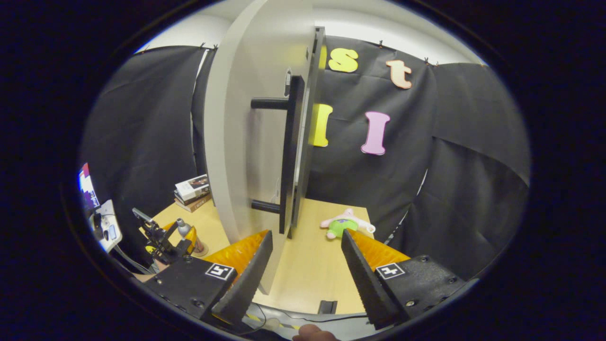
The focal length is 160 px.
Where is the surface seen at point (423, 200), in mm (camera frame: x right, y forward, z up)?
(780, 763, -198)

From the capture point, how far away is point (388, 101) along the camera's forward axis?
2.315 feet

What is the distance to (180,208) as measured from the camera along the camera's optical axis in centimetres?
59.8

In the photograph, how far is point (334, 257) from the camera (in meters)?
0.49

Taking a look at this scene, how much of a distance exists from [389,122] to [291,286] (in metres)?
1.00

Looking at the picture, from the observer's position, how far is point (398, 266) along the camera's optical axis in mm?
61

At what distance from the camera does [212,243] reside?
0.45 metres

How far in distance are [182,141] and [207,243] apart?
2.629 ft

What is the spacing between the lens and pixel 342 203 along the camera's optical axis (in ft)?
3.19

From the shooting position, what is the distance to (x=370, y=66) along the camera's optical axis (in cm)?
64.0

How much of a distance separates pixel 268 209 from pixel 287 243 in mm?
510

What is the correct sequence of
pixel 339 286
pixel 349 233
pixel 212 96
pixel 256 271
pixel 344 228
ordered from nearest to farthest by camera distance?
pixel 212 96 → pixel 256 271 → pixel 349 233 → pixel 339 286 → pixel 344 228

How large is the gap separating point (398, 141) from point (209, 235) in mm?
1120

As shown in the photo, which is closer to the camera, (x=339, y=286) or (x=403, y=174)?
(x=339, y=286)

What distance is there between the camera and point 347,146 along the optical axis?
85.0 centimetres

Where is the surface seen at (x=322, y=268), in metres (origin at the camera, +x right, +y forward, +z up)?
(0.064, 0.439, -0.377)

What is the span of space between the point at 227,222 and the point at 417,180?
1068 mm

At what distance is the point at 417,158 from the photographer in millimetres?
764

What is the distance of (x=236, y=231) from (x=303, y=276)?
1.467ft

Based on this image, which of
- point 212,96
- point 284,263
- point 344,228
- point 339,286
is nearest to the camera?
point 212,96

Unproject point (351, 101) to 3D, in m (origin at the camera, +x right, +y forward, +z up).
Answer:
(0.271, 0.756, 0.478)

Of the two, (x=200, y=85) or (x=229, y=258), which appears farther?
(x=200, y=85)

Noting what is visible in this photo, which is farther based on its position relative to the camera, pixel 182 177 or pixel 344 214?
pixel 182 177
